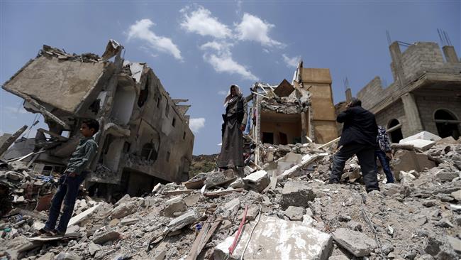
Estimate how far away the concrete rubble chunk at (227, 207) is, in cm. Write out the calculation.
Edge pixels: (216, 216), (240, 202)
Physical size ≈ 36.2 cm
Apparent size = √((240 - 216)² + (216 - 202)²) = 28 px
Focal length ≈ 210 px
Depth = focal length · physical size / apparent size = 210 · 36.2 / 28 = 271.5 cm
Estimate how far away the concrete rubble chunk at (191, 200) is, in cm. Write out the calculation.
Edge pixels: (185, 204), (201, 194)
Physical size ≈ 31.9 cm
Apparent size = √((201 - 185)² + (204 - 194)²) = 19 px
Depth = focal length · physical size / apparent size = 210 · 31.9 / 19 = 352.6 cm
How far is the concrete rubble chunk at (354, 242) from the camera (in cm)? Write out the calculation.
Edge pixels: (336, 229), (371, 252)
Physical size ≈ 37.7 cm
Apparent size = √((371 - 336)² + (252 - 229)²) = 42 px
Depth = focal length · physical size / apparent size = 210 · 37.7 / 42 = 188.5 cm
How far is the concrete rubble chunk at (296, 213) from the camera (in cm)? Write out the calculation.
Edge pixels: (283, 211), (305, 213)
Physical size ≈ 25.1 cm
Apparent size = √((305 - 283)² + (213 - 211)²) = 22 px
Depth = focal length · physical size / apparent size = 210 · 25.1 / 22 = 239.6 cm
